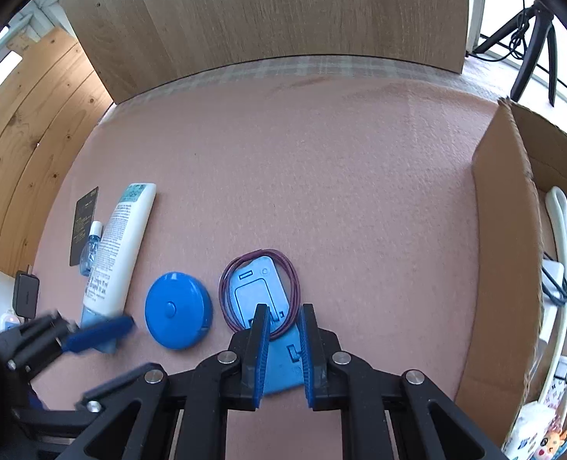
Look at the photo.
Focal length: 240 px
Depth of the spot at column 185, row 341 from the viewer? (in inches) 4.9 inches.
Depth of the spot at column 87, row 178 from the viewer? (in inches) 9.9 inches.
Depth of the spot at column 393, row 361 from the viewer? (in inches) 4.1 inches.
Depth of the spot at column 316, row 108 from the viewer? (in inches) 7.2 inches.
Depth of the spot at column 316, row 331 from the viewer? (in inches) 3.8 inches.
Depth of the spot at column 373, row 206 from the viewer? (in inches) 5.5 inches.
Measure the spot at column 316, row 331 to the spot at column 316, row 108, straight line. (in inches) 6.8 inches.
